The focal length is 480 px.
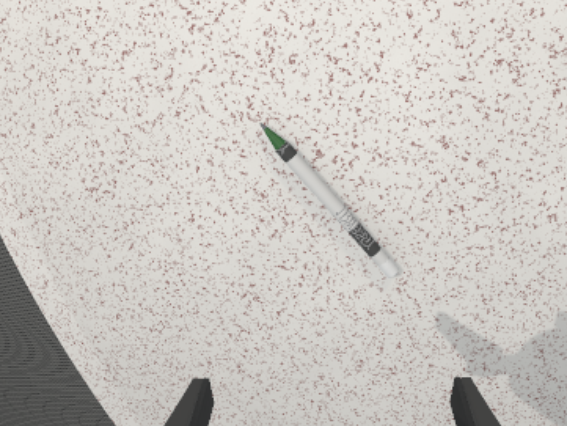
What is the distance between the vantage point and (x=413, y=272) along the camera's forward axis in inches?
12.00

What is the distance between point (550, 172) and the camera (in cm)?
25.6

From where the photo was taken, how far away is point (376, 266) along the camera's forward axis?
308mm

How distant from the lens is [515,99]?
0.244m

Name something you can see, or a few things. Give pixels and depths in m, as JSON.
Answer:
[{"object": "pen", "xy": [332, 203], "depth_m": 0.285}]

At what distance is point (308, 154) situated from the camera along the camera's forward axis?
28.4cm

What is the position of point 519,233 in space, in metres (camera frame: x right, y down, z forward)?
(0.147, 0.010, 0.277)

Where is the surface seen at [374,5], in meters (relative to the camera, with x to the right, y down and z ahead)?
(0.046, -0.111, 0.240)

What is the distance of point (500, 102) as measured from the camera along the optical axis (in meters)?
0.247

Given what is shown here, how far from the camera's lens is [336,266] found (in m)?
0.314

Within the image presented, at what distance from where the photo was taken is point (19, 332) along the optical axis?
181.9 centimetres
